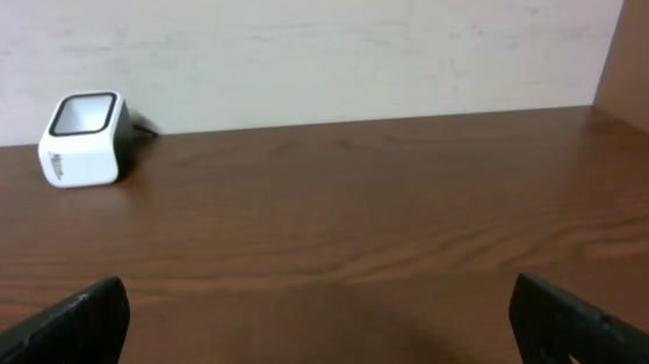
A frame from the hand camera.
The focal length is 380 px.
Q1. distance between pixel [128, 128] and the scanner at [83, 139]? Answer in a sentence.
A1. The segment joining pixel [128, 128] and the scanner at [83, 139] has a length of 0.09 metres.

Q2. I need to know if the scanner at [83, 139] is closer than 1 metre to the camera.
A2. yes

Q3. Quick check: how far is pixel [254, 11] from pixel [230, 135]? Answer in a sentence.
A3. The actual distance between pixel [254, 11] and pixel [230, 135] is close to 0.18 metres.

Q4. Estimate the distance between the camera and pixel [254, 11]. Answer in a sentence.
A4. The photo places pixel [254, 11] at a depth of 0.51 metres.

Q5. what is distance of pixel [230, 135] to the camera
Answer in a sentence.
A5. The depth of pixel [230, 135] is 0.58 metres.

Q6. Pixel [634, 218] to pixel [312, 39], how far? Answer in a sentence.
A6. The vector from pixel [634, 218] to pixel [312, 39] has a length of 0.43 metres.

